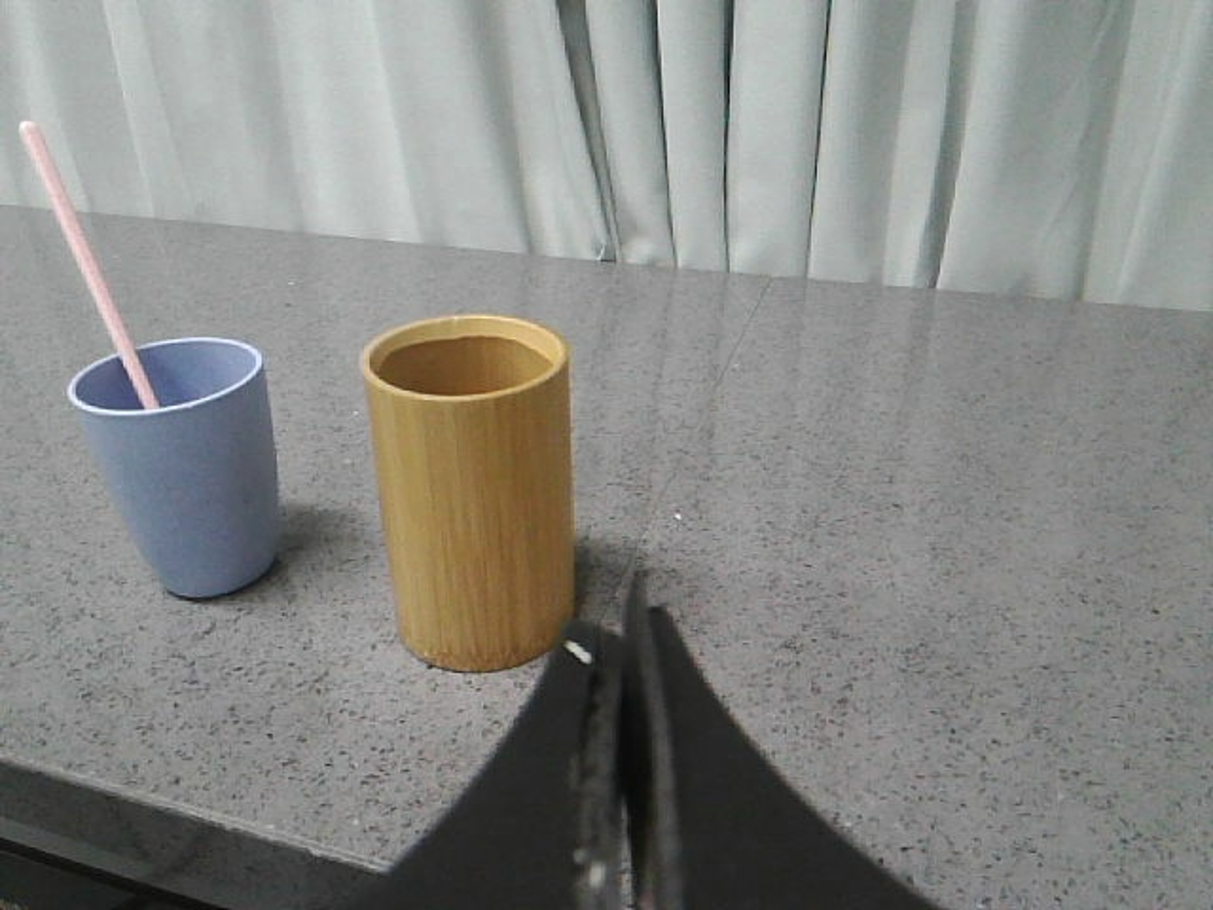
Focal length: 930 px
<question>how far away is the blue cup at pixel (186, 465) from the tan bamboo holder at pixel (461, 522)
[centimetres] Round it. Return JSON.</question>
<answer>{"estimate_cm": 13}</answer>
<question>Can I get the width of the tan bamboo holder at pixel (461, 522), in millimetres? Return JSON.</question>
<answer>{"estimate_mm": 76}</answer>
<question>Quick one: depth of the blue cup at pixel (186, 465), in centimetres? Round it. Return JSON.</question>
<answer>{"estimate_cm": 39}</answer>
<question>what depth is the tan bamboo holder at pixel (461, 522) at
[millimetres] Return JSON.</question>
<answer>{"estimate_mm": 357}</answer>
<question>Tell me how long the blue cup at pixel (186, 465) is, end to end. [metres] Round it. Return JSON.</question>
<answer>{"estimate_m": 0.12}</answer>
